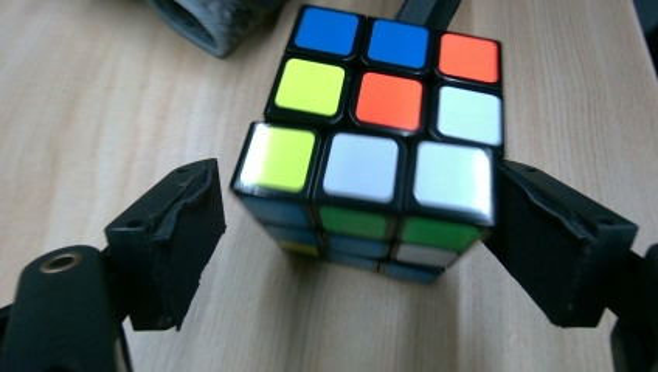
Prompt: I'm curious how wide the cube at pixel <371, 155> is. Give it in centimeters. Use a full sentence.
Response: Width-wise, the cube at pixel <371, 155> comes in at 5.0 centimeters.

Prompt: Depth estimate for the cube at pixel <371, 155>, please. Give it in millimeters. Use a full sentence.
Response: From the lens, the cube at pixel <371, 155> is about 69 millimeters away.

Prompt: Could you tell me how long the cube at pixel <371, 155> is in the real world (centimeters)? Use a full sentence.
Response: A ruler laid along the cube at pixel <371, 155> would read about 7.4 centimeters.

